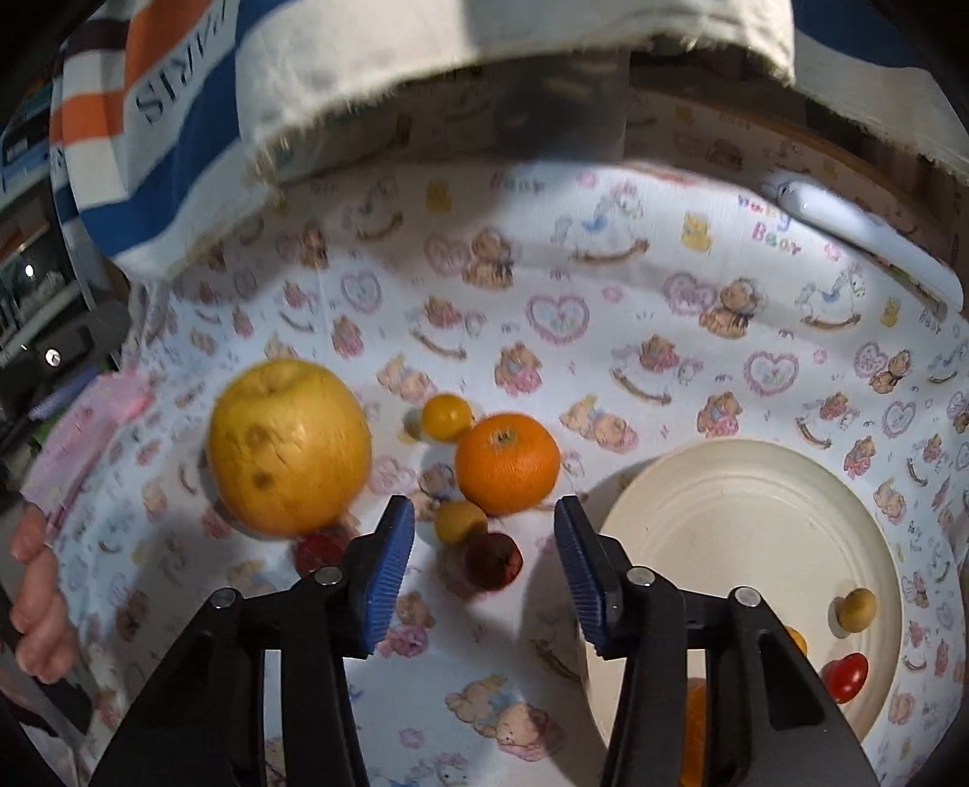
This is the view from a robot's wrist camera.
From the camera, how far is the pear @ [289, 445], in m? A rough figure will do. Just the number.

0.14

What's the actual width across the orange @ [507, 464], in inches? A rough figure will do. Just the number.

2

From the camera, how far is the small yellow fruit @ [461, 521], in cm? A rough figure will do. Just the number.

16

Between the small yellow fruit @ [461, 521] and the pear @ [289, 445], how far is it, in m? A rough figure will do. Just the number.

0.08

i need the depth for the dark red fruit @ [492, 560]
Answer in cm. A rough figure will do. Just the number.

14

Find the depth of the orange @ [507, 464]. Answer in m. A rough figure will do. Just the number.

0.16

